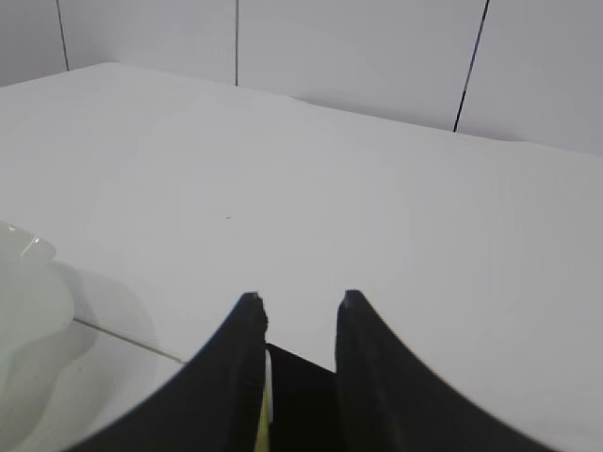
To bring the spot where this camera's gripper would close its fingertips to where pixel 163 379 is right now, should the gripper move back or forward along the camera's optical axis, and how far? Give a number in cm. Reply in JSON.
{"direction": "forward", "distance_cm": 16.4}

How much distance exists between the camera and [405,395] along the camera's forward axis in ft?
0.239

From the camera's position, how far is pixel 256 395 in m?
0.097

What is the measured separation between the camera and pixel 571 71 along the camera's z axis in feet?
2.209

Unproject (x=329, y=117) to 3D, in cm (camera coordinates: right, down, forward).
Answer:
(4.2, -15.0, 76.4)

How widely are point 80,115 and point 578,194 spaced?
679 mm

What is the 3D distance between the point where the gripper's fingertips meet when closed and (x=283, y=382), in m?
0.065

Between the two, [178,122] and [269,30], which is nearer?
[178,122]

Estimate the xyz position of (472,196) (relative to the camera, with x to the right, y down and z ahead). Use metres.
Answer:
(0.199, -0.014, 0.546)

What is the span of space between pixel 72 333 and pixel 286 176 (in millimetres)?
302

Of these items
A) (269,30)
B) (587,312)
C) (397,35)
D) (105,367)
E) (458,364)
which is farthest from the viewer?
(269,30)

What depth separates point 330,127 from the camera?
0.723m

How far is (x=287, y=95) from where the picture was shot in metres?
0.857

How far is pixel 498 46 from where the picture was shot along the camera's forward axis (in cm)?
69.2

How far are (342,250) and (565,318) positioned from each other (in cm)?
18.6

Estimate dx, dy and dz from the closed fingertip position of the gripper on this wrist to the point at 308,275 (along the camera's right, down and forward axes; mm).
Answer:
(5, 31, 267)

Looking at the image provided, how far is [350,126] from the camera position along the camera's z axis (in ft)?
2.411

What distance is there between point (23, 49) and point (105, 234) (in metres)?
0.854

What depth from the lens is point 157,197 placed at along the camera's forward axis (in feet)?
1.588

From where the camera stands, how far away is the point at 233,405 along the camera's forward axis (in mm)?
70

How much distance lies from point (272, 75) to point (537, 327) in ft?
2.104

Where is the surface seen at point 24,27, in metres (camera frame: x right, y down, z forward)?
(-0.601, -0.390, 1.005)

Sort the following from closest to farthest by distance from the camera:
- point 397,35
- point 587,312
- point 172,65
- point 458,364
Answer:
point 458,364, point 587,312, point 397,35, point 172,65

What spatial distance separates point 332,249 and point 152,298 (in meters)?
0.162

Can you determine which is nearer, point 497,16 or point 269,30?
point 497,16

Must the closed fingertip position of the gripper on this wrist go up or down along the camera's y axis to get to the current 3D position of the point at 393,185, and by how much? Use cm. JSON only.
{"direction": "up", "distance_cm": 5.3}

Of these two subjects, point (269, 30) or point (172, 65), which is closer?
point (269, 30)
